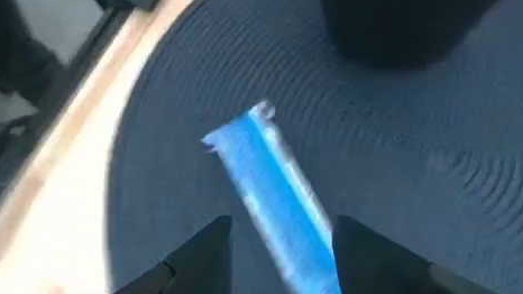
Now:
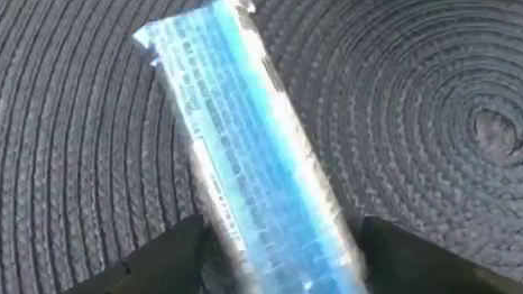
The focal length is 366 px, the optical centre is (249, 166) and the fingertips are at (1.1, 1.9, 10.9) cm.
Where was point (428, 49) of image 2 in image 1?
[390, 114]
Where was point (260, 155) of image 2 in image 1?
[283, 198]
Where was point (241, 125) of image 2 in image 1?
[270, 182]
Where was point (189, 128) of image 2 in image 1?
[242, 188]
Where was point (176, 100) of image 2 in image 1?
[233, 173]
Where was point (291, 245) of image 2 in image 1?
[304, 247]
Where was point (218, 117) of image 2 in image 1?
[257, 179]
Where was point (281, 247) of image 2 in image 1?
[299, 248]
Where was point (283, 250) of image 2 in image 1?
[300, 250]
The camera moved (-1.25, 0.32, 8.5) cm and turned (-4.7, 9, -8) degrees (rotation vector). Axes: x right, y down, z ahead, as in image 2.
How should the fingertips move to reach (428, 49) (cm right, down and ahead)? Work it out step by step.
Match in image 1: (390, 114)
Lens distortion: small
Without the rotation = (390, 114) rotated by (4.7, -9, 8) degrees = (336, 102)
Parallax in x = 336 - 428 = -92 px
Pixels from centre = 336 - 249 = 87 px
Depth = (focal length · move right - pixels from centre · move ahead) / parallax = (366 · (-1.25) - 87 · 8.5) / (-92) = (-457.5 - 739.5) / (-92) = -1197 / (-92) = 13.0 cm
Right of the camera = (x - centre x) · depth / focal length = (428 - 249) · 13.0 / 366 = 6.4 cm
Down from the camera = (y - centre y) · depth / focal length = (49 - 166) · 13.0 / 366 = -4.2 cm
From the fingertips = (right, down, depth) - fingertips = (6.4, -4.2, 13.0) - (1.1, 1.9, 10.9) = (5.3, -6.1, 2.1) cm
Would closing now pinch that exact spot? no
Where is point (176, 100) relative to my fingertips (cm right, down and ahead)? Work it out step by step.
Match in image 1: (233, 173)
Lens distortion: small
Without the rotation = (233, 173) rotated by (4.7, -9, 8) degrees = (176, 136)
Parallax in y = 136 - 100 = 36 px
Pixels from centre = 136 - 166 = -30 px
Depth = (focal length · move down - pixels from centre · move ahead) / parallax = (366 · 0.32 - (-30) · 8.5) / 36 = (117.12 - (-255)) / 36 = 372.12 / 36 = 10.3 cm
Right of the camera = (x - centre x) · depth / focal length = (176 - 249) · 10.3 / 366 = -2.1 cm
Down from the camera = (y - centre y) · depth / focal length = (100 - 166) · 10.3 / 366 = -1.9 cm
From the fingertips = (right, down, depth) - fingertips = (-2.1, -1.9, 10.3) - (1.1, 1.9, 10.9) = (-3.2, -3.8, -0.6) cm
Would closing now pinch that exact spot? no
